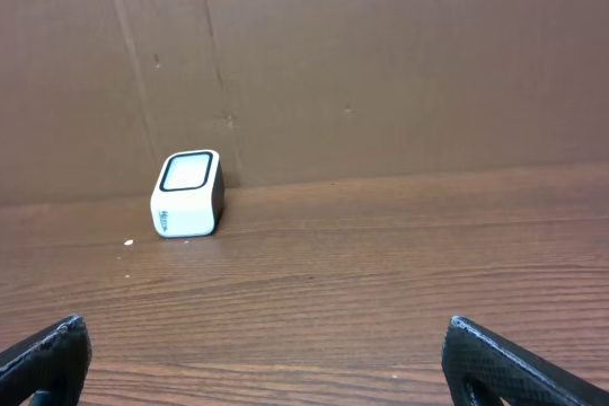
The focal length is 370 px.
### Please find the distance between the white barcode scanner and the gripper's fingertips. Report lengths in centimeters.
~42.2 cm.

